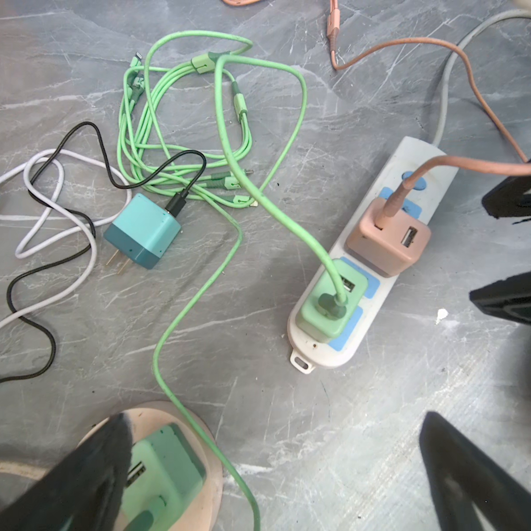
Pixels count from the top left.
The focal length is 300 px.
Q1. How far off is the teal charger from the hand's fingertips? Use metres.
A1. ~0.190 metres.

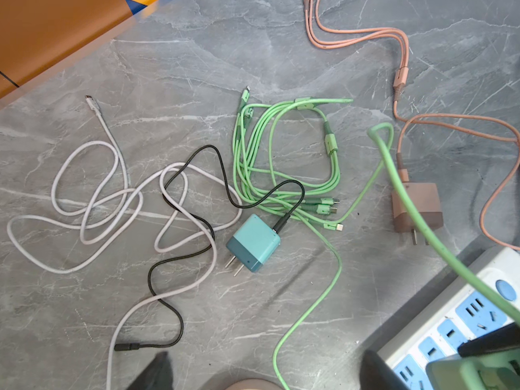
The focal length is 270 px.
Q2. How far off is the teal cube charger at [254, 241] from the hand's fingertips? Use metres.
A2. ~0.183 metres.

